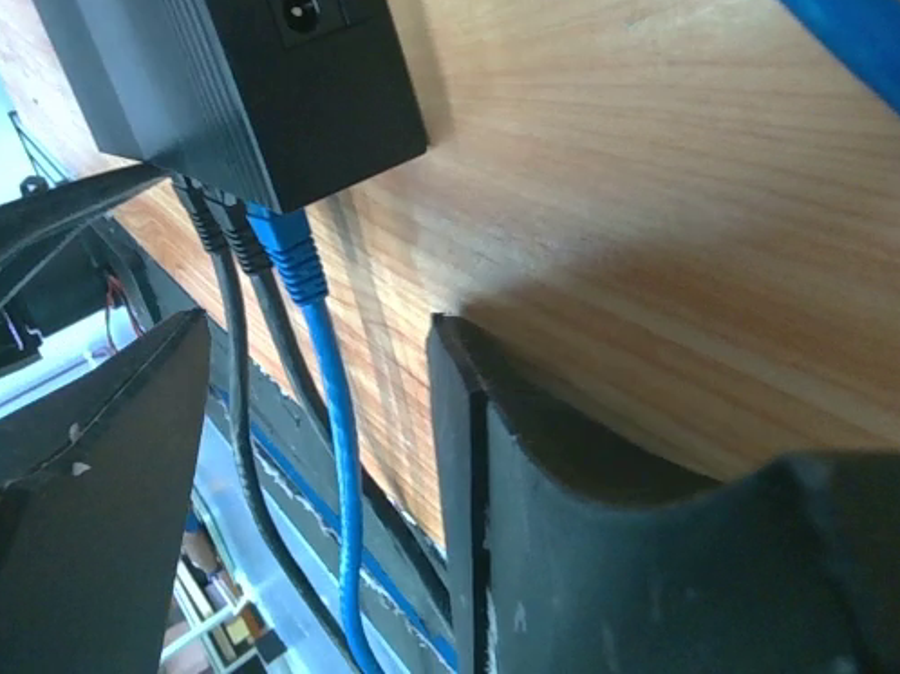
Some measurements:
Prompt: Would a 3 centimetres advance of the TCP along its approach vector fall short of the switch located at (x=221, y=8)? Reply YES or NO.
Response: NO

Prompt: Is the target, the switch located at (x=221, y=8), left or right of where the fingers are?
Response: Should be left.

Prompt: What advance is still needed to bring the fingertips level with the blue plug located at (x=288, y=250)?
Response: 2.2 centimetres in the pointing direction.

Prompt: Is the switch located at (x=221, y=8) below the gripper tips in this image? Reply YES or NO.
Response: NO.

